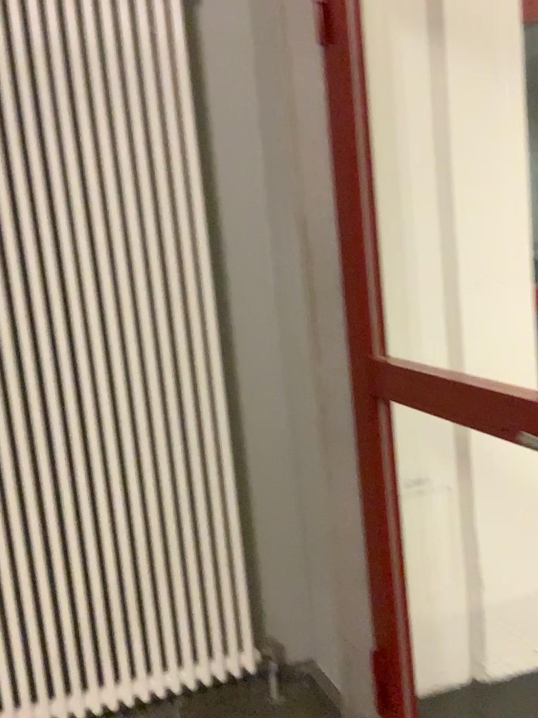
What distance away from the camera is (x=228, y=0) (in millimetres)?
2476

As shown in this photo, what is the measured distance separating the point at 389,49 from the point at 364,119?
39 centimetres

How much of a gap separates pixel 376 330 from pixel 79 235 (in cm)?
85

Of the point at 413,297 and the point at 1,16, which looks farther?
the point at 413,297

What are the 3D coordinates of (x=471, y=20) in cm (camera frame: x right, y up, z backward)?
(55, 92, -239)

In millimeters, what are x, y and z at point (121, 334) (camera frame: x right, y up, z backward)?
(-406, 67, -2423)

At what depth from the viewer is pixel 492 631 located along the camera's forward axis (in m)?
2.65

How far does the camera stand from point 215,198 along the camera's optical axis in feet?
8.33

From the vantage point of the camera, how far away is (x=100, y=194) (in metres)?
2.36

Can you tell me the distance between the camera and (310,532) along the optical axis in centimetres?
264

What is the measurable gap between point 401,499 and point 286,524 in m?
0.39

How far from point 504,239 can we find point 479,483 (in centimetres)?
71

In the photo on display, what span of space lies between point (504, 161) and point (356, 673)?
4.98 ft

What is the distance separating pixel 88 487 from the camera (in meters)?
2.43

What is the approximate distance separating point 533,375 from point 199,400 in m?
1.04

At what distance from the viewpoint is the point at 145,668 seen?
8.40ft

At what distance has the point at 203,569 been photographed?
2537 mm

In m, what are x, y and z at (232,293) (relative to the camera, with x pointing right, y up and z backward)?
(-0.11, 0.19, -2.60)

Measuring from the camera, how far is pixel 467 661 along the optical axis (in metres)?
2.64
